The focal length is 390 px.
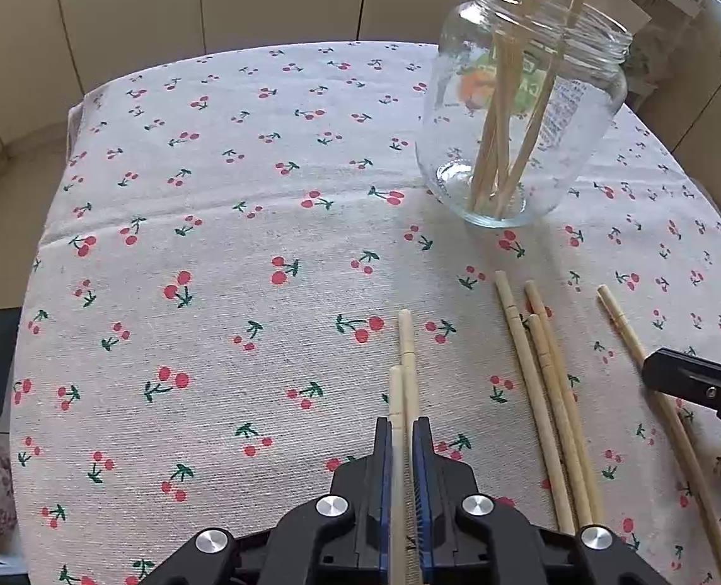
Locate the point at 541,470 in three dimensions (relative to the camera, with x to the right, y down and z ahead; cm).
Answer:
(7.0, 6.8, 12.7)

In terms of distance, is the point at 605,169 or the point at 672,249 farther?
the point at 605,169

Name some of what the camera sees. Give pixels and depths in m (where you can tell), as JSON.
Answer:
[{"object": "pale chopstick", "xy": [396, 395], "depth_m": 0.136}, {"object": "cherry-print tablecloth", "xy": [210, 237], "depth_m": 0.170}, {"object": "glass jar", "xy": [525, 124]}]

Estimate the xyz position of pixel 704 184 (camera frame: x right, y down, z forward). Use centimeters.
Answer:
(80.7, -29.3, 63.2)

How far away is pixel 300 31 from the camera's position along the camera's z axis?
780 mm

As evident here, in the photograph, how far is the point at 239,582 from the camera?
58 mm

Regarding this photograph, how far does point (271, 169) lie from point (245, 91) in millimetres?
93

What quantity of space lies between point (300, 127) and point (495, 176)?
0.402 feet

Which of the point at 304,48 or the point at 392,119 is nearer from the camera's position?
the point at 392,119

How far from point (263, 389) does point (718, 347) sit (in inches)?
10.36

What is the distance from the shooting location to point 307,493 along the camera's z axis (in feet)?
0.384

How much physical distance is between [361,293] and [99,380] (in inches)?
4.59

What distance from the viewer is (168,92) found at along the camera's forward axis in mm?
236

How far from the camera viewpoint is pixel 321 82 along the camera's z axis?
9.96 inches

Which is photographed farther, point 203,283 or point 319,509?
point 203,283

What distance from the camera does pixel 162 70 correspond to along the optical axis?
0.254 meters

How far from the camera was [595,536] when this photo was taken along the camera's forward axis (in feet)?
0.186

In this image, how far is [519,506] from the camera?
119 millimetres
